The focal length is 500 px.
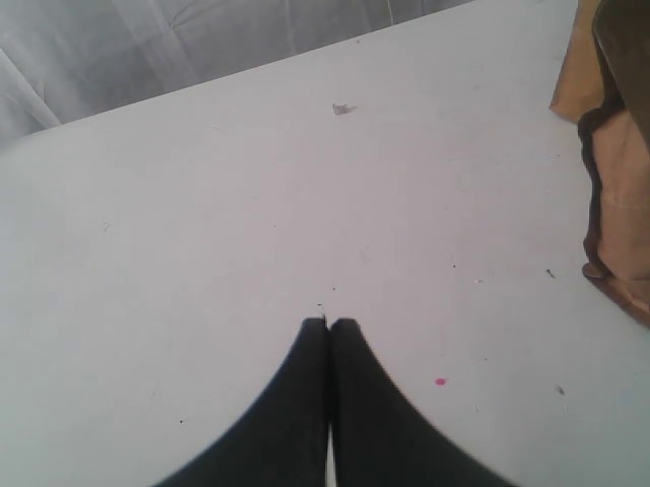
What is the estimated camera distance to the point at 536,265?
0.980 ft

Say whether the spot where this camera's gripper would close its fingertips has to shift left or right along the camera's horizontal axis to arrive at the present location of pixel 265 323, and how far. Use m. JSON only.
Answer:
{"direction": "left", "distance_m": 0.038}

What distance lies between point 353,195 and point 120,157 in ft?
1.02

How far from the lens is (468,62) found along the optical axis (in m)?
0.53

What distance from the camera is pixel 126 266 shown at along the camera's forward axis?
404 millimetres

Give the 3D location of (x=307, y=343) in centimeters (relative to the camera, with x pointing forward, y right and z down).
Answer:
(10.1, -0.3, 2.5)

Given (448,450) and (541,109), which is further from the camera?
(541,109)

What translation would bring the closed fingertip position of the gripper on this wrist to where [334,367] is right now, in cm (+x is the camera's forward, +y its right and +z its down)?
(-2.8, 0.0, -0.5)

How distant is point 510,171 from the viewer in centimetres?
37.1

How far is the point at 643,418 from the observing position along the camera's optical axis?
8.65 inches

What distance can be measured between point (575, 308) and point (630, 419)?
0.208ft

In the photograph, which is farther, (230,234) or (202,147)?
(202,147)

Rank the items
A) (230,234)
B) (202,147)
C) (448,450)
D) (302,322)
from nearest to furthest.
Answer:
(448,450) → (302,322) → (230,234) → (202,147)

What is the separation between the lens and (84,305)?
38.0cm

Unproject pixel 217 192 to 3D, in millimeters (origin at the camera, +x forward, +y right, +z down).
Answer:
(457, -96, -26)

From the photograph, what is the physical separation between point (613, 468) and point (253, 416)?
0.20m

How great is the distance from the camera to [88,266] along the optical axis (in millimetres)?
419

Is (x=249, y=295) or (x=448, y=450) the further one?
(x=249, y=295)

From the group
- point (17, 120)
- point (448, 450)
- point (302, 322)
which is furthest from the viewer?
point (17, 120)

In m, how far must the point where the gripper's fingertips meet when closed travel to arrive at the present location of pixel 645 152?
0.17

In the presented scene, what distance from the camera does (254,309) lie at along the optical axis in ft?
1.08

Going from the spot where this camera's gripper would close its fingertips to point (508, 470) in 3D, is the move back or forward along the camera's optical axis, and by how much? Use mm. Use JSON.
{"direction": "forward", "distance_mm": 98}

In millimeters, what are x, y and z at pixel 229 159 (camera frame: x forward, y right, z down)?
(499, -94, -61)

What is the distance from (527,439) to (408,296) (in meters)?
0.10

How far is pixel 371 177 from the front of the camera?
41.2 centimetres

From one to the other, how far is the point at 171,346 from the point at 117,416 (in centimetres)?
5.0

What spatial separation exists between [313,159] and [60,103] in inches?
20.84
